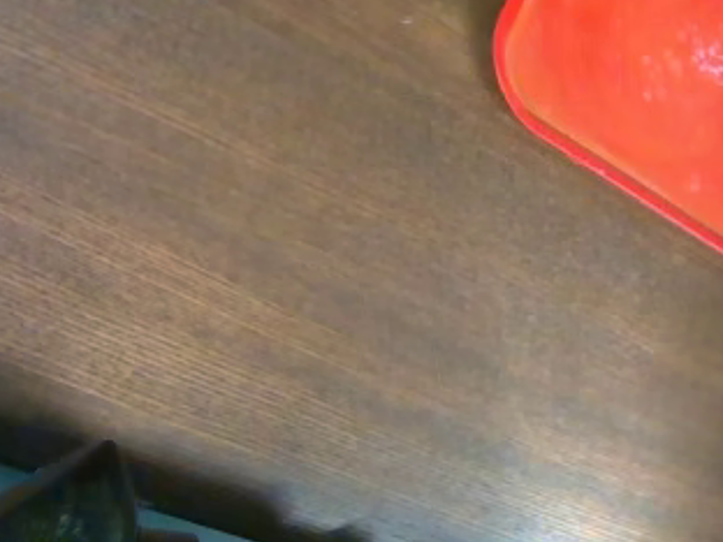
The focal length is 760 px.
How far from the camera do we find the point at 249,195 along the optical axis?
1.156ft

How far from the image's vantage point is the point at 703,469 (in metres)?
0.419

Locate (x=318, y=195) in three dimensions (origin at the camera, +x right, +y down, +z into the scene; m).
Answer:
(-0.018, -0.036, 0.361)

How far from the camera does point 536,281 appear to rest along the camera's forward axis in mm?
391

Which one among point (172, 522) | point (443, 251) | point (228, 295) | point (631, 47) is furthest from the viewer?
point (631, 47)

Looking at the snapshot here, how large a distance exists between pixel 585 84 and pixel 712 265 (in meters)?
0.136

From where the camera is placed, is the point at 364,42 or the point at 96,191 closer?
the point at 96,191

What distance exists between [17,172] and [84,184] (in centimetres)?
2.4

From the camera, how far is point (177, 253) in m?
0.344

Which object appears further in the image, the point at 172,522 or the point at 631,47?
the point at 631,47

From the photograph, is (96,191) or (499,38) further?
(499,38)

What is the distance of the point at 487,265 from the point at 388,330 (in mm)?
61

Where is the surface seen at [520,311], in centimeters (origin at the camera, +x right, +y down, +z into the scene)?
(8.3, 2.1, 38.8)

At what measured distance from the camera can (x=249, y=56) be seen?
0.352 m

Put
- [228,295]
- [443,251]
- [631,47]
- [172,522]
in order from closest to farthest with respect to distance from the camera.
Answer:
[172,522], [228,295], [443,251], [631,47]

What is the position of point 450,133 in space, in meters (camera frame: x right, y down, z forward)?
(0.046, -0.070, 0.378)

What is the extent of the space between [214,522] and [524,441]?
6.05 inches

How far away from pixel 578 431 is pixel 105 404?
229 millimetres

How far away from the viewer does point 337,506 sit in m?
0.363

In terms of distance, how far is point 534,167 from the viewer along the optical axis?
39.1 centimetres

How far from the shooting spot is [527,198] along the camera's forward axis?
0.390m

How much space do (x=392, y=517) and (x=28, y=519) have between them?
305mm

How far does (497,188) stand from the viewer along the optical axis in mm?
385
